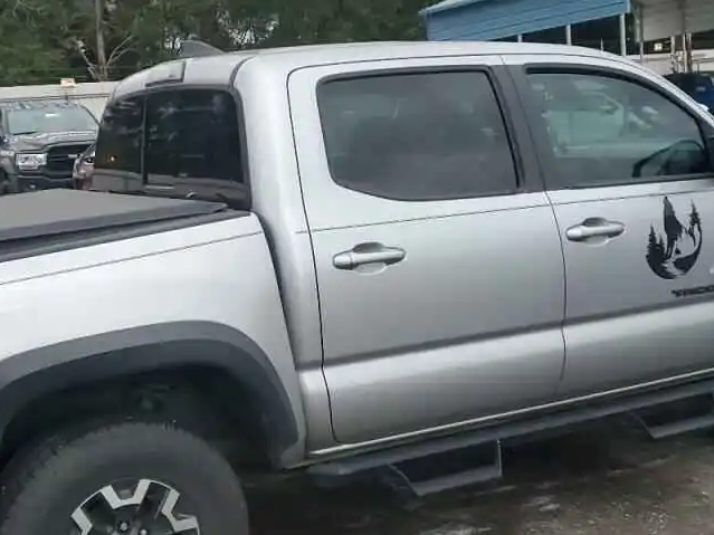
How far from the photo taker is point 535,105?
4454 mm

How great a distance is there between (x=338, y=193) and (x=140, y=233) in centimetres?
73

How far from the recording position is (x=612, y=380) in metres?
4.47

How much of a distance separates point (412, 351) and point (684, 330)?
4.24 ft

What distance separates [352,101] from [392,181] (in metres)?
0.32

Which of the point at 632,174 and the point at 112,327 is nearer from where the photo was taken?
the point at 112,327

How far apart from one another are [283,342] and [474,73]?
137 cm

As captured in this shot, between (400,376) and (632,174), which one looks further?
(632,174)

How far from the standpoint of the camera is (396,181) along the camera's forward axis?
4032 millimetres

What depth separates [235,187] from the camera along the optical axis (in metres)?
3.91

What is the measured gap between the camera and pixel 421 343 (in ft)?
13.0

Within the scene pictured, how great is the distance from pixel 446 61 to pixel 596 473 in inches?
82.2

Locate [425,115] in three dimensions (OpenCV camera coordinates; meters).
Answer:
(0.25, -0.56, 4.22)

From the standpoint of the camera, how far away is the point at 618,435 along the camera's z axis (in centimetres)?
579

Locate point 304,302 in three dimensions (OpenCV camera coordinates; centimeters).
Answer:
(-17, 11, 369)

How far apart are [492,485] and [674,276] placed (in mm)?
1269

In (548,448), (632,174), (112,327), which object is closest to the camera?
(112,327)

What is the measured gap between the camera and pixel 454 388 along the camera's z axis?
13.2 ft

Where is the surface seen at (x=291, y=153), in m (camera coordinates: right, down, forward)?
(-0.22, -0.38, 3.81)

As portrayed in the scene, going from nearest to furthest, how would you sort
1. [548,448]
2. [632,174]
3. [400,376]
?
[400,376]
[632,174]
[548,448]

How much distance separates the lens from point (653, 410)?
495 cm

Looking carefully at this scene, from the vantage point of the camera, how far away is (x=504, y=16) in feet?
75.3
